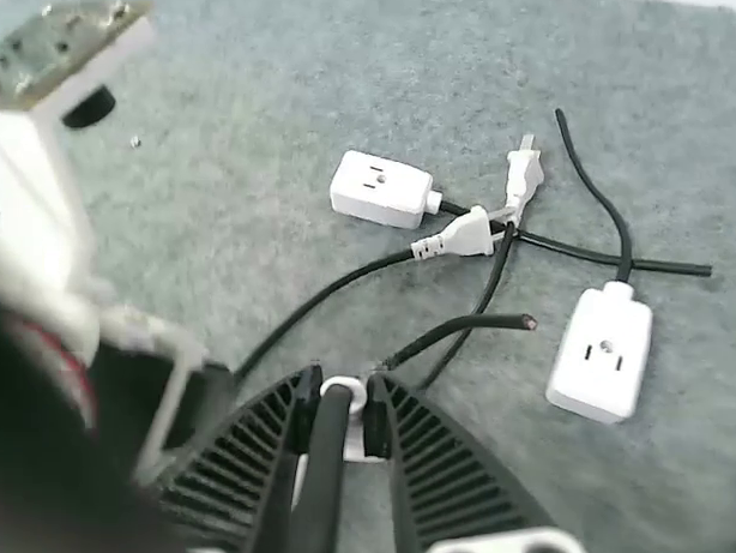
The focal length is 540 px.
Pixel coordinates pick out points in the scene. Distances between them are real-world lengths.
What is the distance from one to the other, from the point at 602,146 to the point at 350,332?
171mm

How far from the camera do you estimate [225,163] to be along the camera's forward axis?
0.333 metres

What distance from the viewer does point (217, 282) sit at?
0.936ft

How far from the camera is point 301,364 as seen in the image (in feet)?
0.828

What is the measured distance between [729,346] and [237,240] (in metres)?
0.239

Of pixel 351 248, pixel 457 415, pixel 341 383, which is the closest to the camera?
pixel 341 383

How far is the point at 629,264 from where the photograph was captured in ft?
0.766

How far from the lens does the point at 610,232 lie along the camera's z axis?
26.2cm

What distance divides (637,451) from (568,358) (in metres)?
0.044

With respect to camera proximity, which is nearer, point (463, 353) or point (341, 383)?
point (341, 383)

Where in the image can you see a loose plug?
(464,238)

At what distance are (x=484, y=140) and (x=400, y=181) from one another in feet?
0.220

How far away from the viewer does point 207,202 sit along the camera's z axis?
1.042ft

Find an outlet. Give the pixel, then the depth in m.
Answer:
(380, 188), 0.275 m

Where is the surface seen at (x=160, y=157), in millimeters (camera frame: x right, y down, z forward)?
(-131, -75, 345)

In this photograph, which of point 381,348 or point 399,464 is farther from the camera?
point 381,348

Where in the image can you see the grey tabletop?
(225,107)

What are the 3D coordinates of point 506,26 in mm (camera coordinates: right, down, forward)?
(93, -168, 363)

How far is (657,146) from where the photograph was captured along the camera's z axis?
285mm

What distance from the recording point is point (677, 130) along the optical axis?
0.289 m

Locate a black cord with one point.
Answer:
(323, 448)
